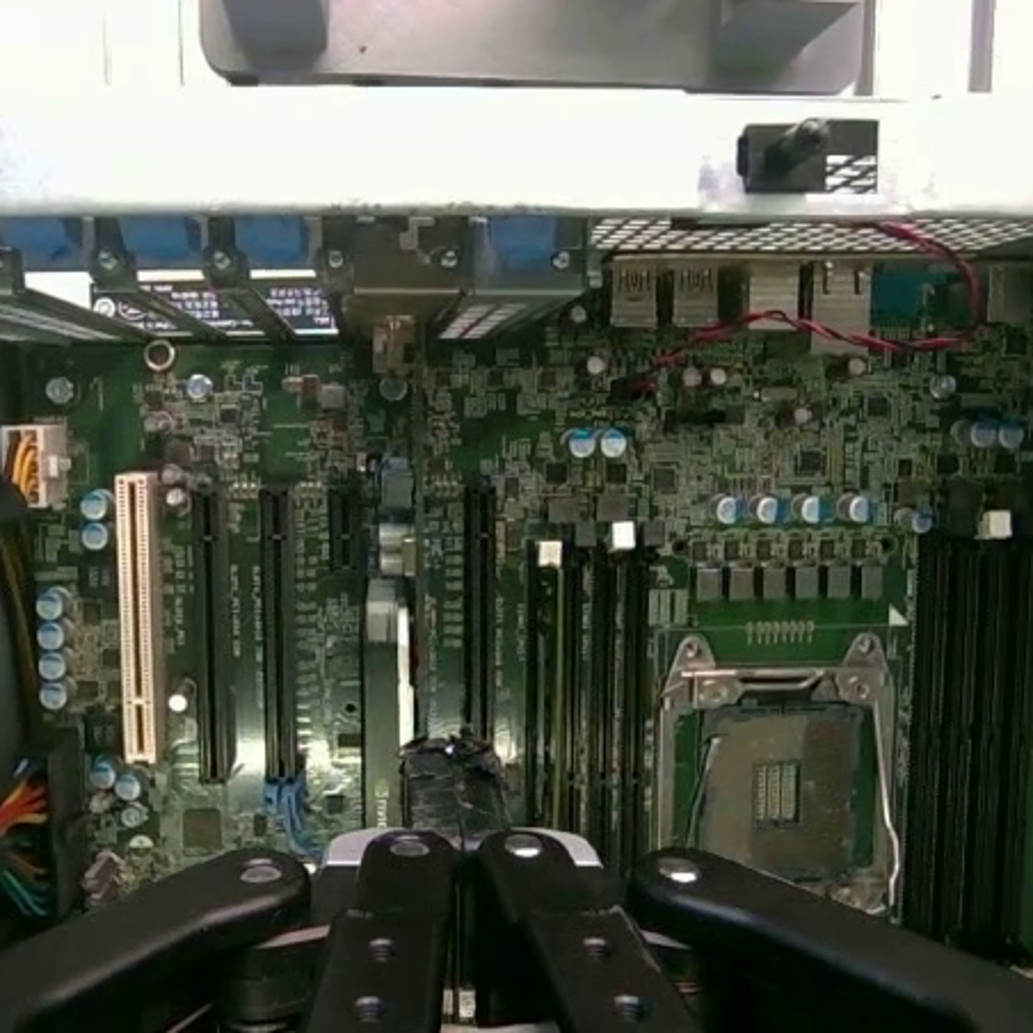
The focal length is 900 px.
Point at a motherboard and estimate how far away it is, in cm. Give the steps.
Pixel: (595, 547)
Edges: (38, 582), (918, 589)
Size in pixels = sqrt((918 - 38)^2 + (589 - 582)^2) = 880 px
True size: about 27.4 cm
Depth = focal length * true size / size in pixels = 900 * 27.4 / 880 = 28.0 cm
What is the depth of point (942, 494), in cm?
28.0
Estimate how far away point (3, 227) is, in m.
0.148
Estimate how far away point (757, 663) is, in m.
0.282
